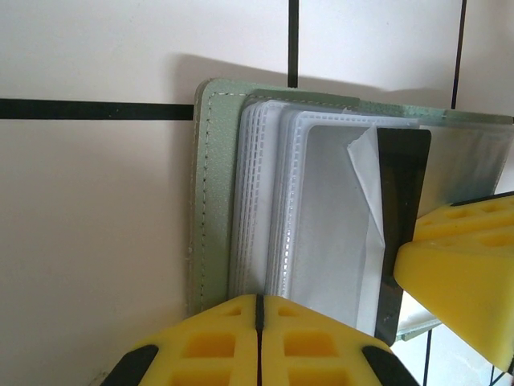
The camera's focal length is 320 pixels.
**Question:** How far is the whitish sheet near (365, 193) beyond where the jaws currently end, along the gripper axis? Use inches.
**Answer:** 0.7 in more.

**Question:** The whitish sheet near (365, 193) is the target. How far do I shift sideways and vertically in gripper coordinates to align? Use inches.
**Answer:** It's 1.3 in right and 1.2 in up.

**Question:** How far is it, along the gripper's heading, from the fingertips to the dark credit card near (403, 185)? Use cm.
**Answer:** Around 2.7 cm forward.

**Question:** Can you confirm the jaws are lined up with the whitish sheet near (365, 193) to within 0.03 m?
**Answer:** No.

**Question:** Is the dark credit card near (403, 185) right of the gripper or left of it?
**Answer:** I'm going with right.

